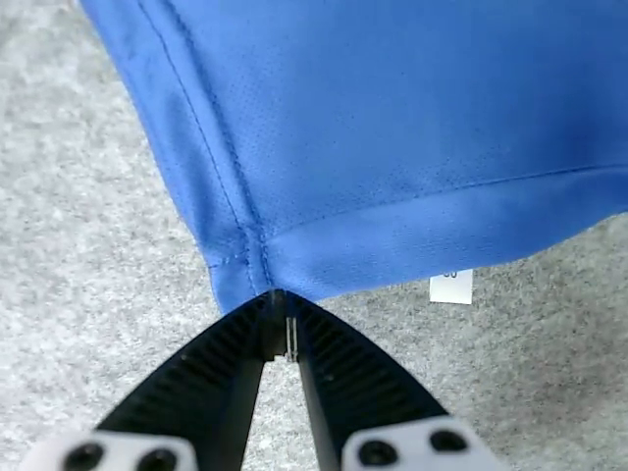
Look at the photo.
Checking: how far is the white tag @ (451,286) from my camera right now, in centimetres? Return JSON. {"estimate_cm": 16.1}
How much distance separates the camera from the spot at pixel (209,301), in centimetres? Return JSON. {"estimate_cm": 16.3}
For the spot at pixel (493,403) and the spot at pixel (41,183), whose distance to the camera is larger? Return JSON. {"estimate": "spot at pixel (493,403)"}
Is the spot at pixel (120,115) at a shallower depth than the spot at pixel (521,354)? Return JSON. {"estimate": true}
